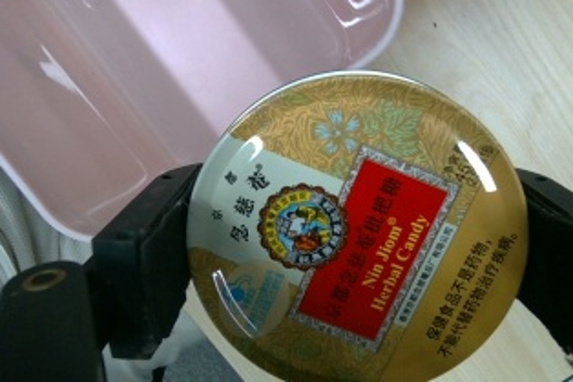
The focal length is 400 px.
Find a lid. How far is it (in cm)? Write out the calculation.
Position in the image: (358, 212)
Edge pixels: (188, 225), (526, 225)
Span in the image = 526 - 188 = 338 px
Real span ~ 6.2 cm
Depth = focal length * real span / span in the image = 400 * 6.2 / 338 = 7.3 cm
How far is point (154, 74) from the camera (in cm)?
26.2
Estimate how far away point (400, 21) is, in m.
0.263
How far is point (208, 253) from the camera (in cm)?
7.5
